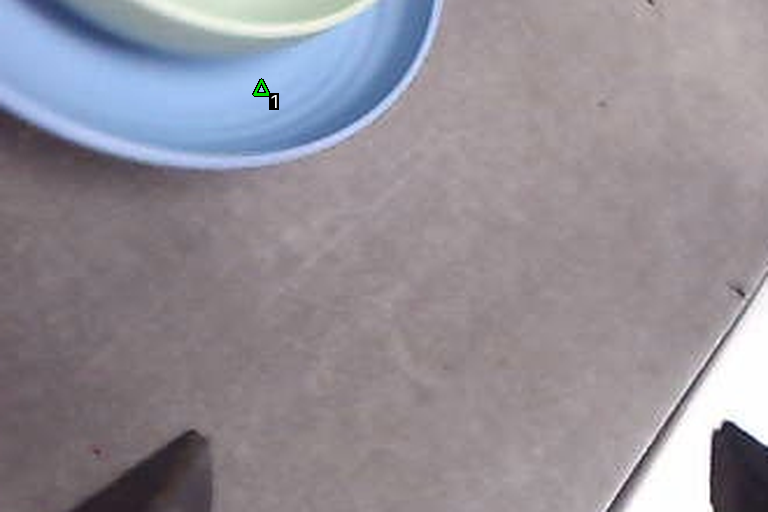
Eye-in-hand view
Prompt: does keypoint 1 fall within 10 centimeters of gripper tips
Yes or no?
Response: no

